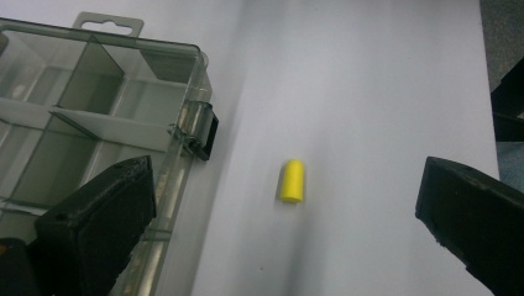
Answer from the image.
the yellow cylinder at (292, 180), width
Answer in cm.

1.1 cm

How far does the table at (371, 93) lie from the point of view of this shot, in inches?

7.1 in

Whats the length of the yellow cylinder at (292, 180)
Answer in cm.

2.4 cm

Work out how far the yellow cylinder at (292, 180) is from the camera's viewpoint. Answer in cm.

14.9 cm

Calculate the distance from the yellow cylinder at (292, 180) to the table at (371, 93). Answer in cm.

8.5 cm

